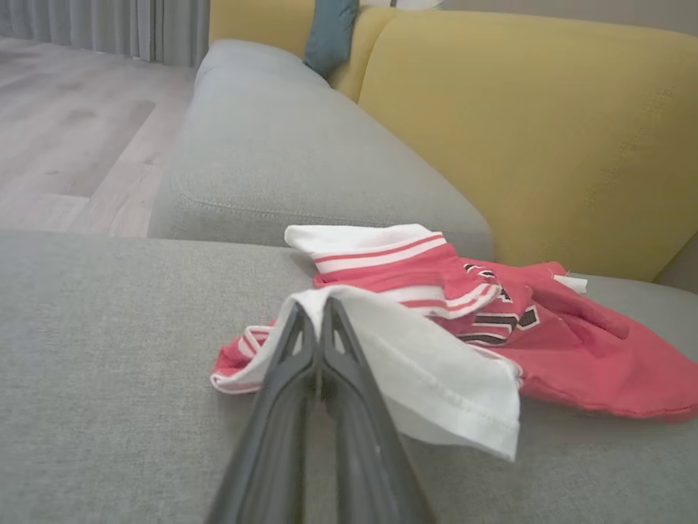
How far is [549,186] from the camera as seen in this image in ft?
1.99

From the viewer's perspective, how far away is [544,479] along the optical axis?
0.633 ft

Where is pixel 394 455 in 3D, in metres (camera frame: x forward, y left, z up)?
(0.061, -0.008, -0.034)

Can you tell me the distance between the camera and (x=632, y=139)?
0.52 meters

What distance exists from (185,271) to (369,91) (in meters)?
1.26

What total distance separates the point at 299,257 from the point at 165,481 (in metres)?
0.22

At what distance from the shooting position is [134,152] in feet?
4.25

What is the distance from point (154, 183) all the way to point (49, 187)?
0.29 m

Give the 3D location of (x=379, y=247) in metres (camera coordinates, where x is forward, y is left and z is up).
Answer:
(0.285, -0.024, 0.011)

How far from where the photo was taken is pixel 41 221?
82.4 centimetres

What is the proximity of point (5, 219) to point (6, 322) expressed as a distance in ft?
2.96

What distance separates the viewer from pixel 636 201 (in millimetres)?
562

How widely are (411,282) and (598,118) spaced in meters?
0.49

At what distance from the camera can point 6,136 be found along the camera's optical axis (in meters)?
1.15

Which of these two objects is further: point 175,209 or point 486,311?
point 175,209

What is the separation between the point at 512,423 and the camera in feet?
0.47

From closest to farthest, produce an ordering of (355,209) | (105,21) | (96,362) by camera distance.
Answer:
(96,362) → (355,209) → (105,21)

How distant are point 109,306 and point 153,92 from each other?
235.9cm

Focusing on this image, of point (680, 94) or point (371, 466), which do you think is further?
point (680, 94)

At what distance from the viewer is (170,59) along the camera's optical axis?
2926 millimetres

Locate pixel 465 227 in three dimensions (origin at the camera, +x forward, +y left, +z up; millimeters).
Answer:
(608, -191, 56)

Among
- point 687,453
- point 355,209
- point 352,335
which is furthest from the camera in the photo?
point 355,209
